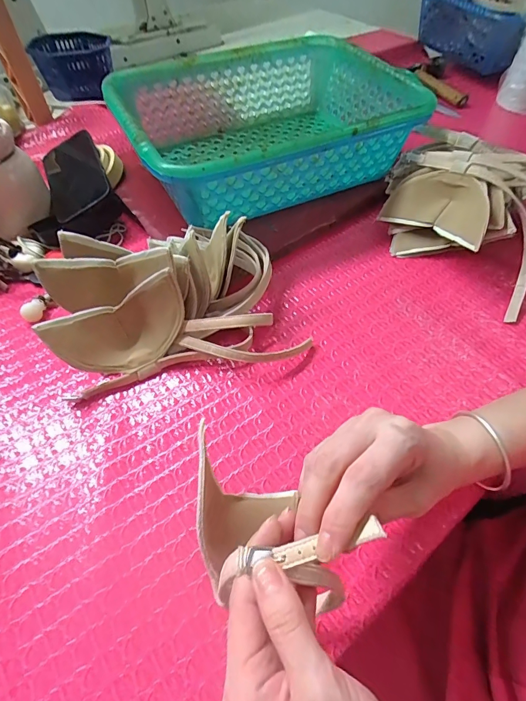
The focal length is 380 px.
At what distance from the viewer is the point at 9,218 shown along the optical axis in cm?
45.8

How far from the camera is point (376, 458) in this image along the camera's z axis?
0.183 m

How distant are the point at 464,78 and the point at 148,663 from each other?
96.1 cm

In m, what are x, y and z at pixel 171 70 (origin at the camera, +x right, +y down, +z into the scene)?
(-0.123, -0.377, 0.513)

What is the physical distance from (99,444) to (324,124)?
1.869 ft

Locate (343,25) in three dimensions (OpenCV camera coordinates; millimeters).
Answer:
(201, -810, 950)

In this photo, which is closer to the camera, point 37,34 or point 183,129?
point 183,129

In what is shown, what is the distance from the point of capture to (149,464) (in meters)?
0.319

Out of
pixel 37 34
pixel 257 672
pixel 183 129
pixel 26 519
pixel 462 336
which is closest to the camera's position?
pixel 257 672

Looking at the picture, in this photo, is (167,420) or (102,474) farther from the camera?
(167,420)

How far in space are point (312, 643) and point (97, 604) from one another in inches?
7.15

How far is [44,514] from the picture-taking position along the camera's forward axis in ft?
0.971

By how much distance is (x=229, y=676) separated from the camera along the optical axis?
0.514 feet

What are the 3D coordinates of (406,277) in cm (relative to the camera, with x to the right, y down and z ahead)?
(16.9, -8.6, 45.0)

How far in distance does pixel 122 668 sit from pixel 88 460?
5.76 inches

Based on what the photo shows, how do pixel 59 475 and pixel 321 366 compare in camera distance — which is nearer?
pixel 59 475

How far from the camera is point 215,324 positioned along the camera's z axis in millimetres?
346

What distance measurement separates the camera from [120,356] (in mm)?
362

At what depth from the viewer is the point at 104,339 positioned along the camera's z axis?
35.3 cm

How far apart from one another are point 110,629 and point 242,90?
0.667 m

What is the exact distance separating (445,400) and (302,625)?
258 millimetres

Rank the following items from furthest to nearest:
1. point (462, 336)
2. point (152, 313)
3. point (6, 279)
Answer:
point (6, 279) > point (462, 336) > point (152, 313)

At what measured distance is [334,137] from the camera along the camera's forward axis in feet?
1.336
